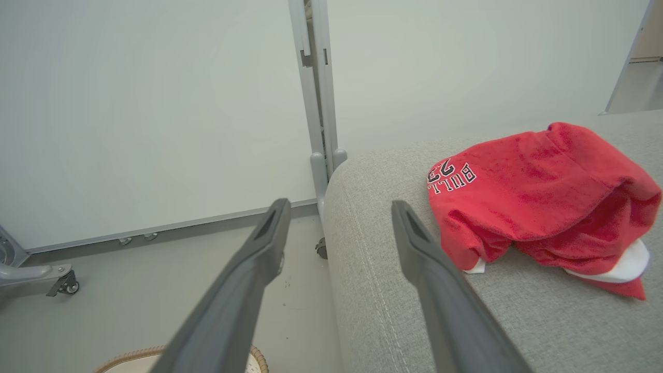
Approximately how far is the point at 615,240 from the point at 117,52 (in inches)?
33.00

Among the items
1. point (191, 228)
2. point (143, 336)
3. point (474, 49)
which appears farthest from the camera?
point (191, 228)

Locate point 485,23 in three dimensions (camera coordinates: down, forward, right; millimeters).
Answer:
(-413, 628, 394)

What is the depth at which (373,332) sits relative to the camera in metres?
0.230

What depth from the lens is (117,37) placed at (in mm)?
527

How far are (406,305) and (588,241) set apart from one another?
14.4 centimetres

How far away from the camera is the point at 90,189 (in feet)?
2.247

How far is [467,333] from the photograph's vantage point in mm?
58

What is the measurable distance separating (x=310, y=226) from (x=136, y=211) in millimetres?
519

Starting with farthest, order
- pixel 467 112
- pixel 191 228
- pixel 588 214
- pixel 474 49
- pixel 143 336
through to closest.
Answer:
pixel 191 228 > pixel 467 112 > pixel 474 49 > pixel 143 336 > pixel 588 214

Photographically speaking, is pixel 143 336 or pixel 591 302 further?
pixel 143 336

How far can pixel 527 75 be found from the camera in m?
0.718

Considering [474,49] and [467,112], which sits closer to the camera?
[474,49]

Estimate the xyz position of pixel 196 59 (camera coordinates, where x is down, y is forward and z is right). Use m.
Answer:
(-0.289, 0.575, -0.309)

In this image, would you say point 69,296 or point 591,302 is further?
point 69,296

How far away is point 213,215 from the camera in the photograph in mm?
792

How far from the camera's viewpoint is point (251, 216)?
2.833ft

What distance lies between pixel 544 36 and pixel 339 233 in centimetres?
80.7

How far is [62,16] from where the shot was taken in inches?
19.19

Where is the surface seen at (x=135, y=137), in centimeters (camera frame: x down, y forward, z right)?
(-12.3, 63.7, -49.7)

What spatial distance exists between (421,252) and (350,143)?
67.7 cm

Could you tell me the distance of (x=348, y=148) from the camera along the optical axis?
2.460ft

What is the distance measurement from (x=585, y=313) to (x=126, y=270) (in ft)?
3.256
